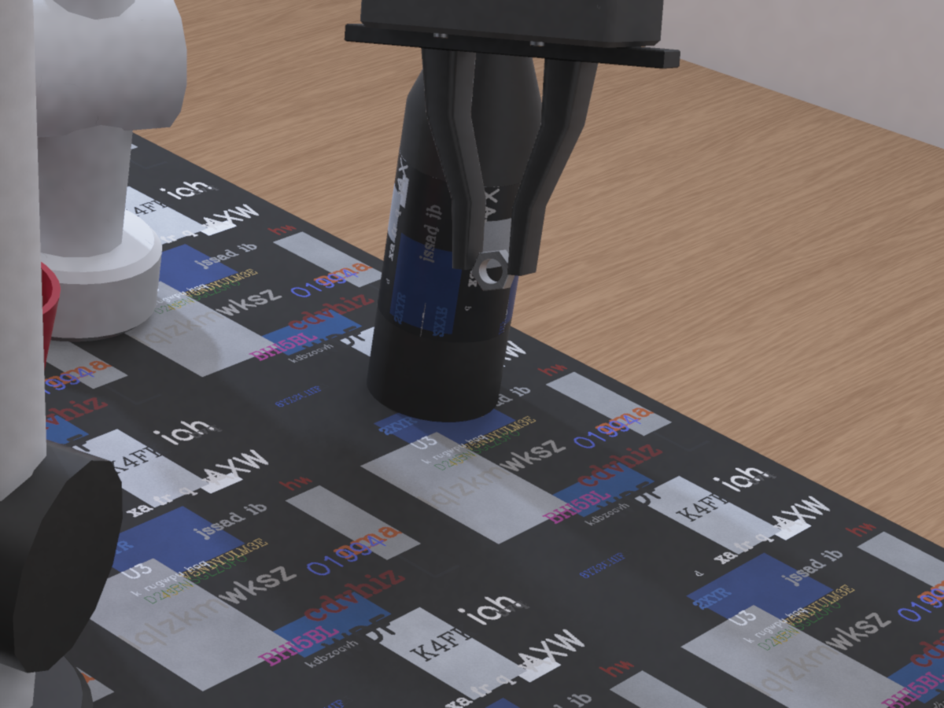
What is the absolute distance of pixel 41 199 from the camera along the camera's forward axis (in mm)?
1337

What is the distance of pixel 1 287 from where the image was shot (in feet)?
3.038

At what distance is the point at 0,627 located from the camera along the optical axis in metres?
0.977

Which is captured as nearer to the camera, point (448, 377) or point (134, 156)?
point (448, 377)

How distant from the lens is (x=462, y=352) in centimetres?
132.0

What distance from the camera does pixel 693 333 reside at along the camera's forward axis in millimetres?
3543

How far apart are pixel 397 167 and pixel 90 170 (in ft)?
0.451

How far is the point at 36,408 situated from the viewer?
0.972 metres

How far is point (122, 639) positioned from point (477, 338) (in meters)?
0.246

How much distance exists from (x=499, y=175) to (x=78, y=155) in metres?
0.189

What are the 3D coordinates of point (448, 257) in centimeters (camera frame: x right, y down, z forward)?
(-1.0, -4.1, 129.7)

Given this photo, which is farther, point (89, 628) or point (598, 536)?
point (598, 536)

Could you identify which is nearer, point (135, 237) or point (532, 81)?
point (532, 81)

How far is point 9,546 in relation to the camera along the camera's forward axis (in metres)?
0.970

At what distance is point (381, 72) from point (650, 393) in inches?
35.29

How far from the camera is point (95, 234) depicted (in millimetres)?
1347

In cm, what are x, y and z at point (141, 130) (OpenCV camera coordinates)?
(-41.8, -28.2, 383.0)
